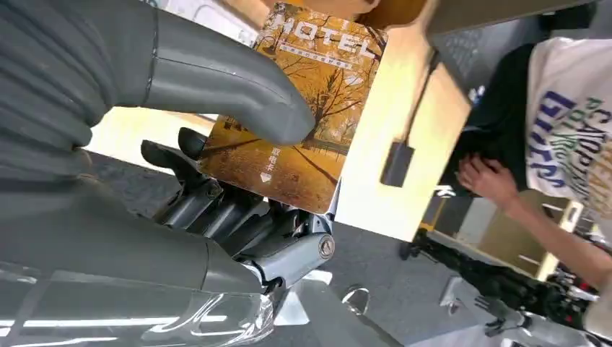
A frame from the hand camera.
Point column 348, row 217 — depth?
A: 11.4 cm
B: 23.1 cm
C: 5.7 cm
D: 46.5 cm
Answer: D
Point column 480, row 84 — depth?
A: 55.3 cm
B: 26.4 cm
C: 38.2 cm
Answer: A
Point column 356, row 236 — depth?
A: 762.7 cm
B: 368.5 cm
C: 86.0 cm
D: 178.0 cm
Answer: D
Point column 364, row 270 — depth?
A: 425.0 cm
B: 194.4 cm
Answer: B
